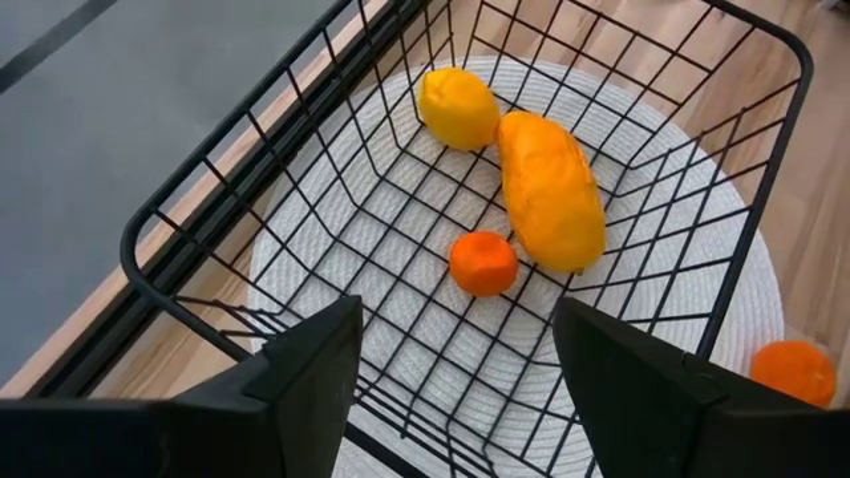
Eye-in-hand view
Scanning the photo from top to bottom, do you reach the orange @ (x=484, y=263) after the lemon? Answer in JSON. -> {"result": "yes"}
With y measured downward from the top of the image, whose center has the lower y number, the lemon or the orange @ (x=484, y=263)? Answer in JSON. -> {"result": "the lemon"}
